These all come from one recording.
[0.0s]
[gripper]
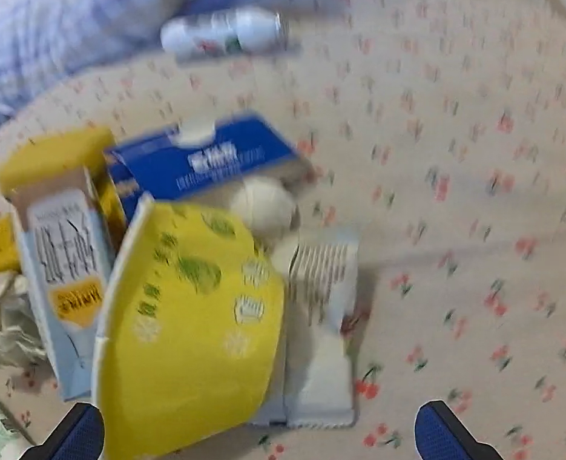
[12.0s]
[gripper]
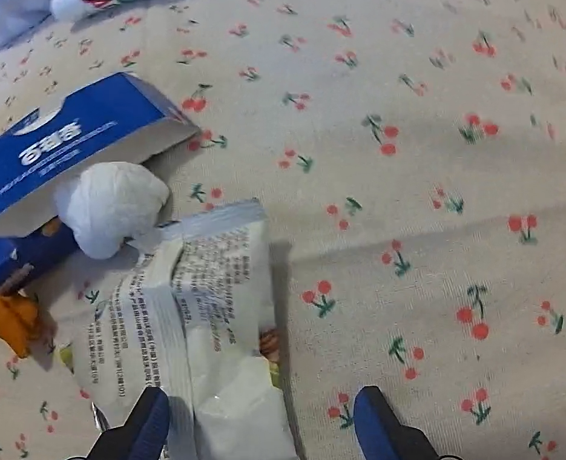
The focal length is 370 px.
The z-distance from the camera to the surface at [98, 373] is 115mm.
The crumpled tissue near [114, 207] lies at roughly 128mm from the camera.
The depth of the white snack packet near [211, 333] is 115mm.
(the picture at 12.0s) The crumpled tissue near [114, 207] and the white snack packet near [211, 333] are 59mm apart.
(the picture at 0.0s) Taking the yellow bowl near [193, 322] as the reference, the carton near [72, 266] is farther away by 31mm.
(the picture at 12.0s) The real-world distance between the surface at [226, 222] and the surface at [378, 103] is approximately 86mm.
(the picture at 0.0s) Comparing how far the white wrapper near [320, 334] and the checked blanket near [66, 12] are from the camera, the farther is the checked blanket.
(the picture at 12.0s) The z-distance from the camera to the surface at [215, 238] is 127mm.
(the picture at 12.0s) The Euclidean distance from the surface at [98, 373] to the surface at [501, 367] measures 145mm.
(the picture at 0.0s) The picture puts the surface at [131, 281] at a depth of 130mm.
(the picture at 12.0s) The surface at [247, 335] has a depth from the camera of 116mm.
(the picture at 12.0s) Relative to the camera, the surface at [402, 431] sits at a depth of 82mm.
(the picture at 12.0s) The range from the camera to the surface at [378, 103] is 156mm.
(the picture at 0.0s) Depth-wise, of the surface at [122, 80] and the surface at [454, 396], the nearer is the surface at [454, 396].
